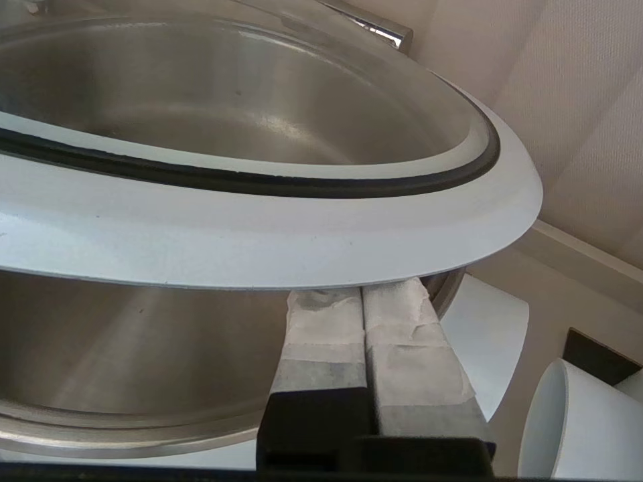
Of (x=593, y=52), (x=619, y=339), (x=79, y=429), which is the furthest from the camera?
(x=619, y=339)

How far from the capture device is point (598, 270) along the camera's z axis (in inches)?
15.17

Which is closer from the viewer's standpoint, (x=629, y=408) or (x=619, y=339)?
(x=629, y=408)

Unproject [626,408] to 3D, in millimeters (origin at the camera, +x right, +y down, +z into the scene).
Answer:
(142, 78, 198)

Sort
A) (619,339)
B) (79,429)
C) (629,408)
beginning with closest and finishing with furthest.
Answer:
1. (79,429)
2. (629,408)
3. (619,339)

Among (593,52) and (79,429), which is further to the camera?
(593,52)

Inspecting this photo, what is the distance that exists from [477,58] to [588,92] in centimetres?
8.6

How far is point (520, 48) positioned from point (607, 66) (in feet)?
0.200

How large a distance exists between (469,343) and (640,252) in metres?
0.272

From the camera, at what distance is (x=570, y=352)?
34.0 centimetres

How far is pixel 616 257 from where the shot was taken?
387 mm

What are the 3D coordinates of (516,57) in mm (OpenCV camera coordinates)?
(150, -141, 331)

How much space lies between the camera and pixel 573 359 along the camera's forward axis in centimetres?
33.6

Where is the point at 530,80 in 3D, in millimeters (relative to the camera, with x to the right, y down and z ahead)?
(163, -125, 335)

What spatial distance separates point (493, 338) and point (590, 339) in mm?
202

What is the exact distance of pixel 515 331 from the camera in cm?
21.3

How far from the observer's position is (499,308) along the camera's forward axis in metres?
0.223

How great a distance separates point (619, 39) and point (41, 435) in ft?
1.267

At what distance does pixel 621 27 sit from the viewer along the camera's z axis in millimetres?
290

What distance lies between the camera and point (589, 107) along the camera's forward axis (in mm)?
327

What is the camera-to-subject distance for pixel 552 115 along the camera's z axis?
34.3cm

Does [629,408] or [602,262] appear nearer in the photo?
[629,408]

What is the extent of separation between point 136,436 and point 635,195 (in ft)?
1.292
